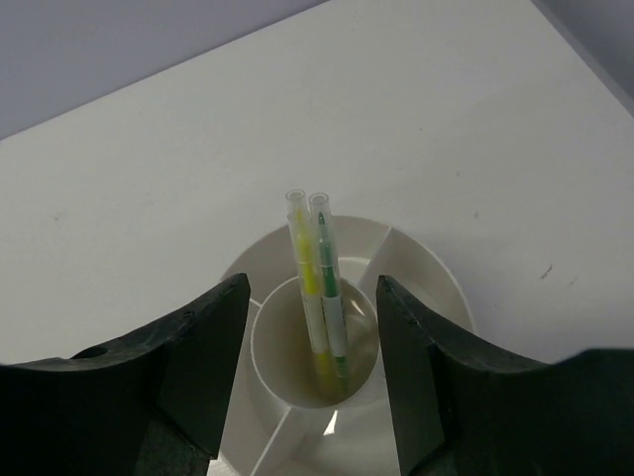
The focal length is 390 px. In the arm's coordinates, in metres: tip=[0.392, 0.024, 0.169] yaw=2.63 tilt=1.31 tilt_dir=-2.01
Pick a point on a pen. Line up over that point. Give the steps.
Pen: at (320, 207)
Going straight down, the gripper lands at: (329, 305)
Gap right in the image ≈ 0.007 m (measured parallel to the ground, though from here the point appears left of the landing spot)
Gap up in the image ≈ 0.027 m
Image right, in the arm's axes = (cos(yaw), sin(yaw)) = (cos(2.63), sin(2.63)) = (-0.872, 0.490)
Image up, in the arm's axes = (-sin(yaw), cos(yaw)) = (-0.490, -0.872)
Move = gap right * image right + gap up * image up = 0.007 * (-0.872, 0.490) + 0.027 * (-0.490, -0.872) = (-0.019, -0.020) m
New position = tip + move = (0.392, 0.024) + (-0.019, -0.020) = (0.373, 0.004) m
Length of the move = sqrt((-0.019)^2 + (-0.020)^2) = 0.028 m
Lined up to begin with (within 0.02 m)? 0.028 >= 0.02, so no
